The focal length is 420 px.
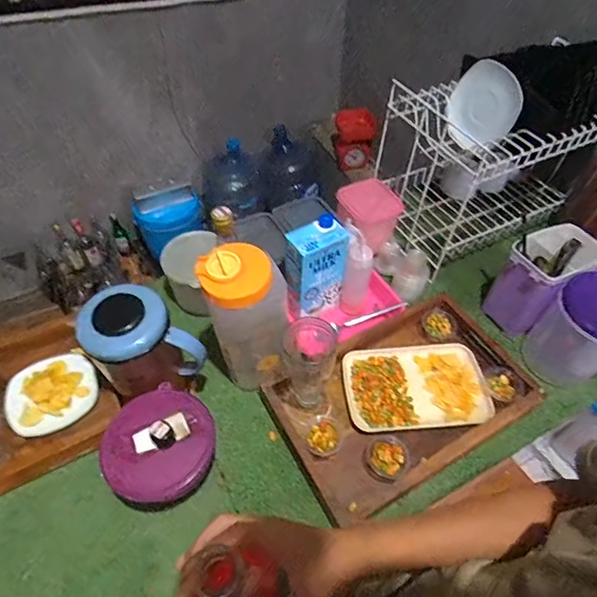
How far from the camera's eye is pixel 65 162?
5.576 ft

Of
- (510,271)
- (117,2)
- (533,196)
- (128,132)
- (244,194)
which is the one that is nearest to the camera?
(510,271)

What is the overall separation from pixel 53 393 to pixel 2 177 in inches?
52.36

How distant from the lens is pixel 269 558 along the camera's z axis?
13.60 inches

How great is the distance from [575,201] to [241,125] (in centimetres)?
141.3

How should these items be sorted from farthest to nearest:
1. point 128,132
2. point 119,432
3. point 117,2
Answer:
point 128,132 → point 117,2 → point 119,432

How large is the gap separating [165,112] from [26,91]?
19.29 inches

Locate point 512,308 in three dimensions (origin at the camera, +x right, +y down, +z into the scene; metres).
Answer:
(0.408, 0.019, 0.803)

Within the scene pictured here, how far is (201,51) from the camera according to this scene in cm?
162.7

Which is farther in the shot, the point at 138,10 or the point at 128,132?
the point at 128,132

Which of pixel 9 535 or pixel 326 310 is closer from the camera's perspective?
pixel 9 535

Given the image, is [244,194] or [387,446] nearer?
[387,446]

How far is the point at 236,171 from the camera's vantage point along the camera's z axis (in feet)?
6.24

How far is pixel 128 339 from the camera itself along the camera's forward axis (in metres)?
0.58

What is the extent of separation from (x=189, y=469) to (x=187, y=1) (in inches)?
62.54

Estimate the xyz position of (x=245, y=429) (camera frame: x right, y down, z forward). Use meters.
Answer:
(-0.088, 0.220, 0.707)

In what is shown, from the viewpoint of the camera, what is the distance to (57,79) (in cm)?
150.6

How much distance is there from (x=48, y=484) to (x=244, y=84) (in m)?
1.76

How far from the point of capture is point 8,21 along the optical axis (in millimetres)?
1316

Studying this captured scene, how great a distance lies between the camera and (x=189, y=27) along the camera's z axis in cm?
155.6

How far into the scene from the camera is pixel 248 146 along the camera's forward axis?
2004 mm

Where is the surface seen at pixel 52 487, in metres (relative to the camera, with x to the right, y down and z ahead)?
(-0.377, 0.290, 0.648)

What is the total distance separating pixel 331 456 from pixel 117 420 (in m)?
0.32
